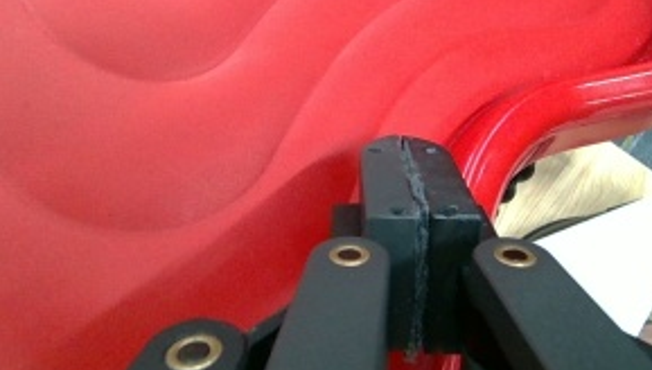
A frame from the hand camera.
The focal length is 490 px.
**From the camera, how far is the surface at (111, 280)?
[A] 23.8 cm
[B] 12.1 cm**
B

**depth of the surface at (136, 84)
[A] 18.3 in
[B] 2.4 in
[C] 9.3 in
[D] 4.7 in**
D

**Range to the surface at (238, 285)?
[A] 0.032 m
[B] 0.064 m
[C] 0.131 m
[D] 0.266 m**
C

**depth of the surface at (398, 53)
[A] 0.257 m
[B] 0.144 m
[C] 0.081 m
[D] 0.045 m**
B

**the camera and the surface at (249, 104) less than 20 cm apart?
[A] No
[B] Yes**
B

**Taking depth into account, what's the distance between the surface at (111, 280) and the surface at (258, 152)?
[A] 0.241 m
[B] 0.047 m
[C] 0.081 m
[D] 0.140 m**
B

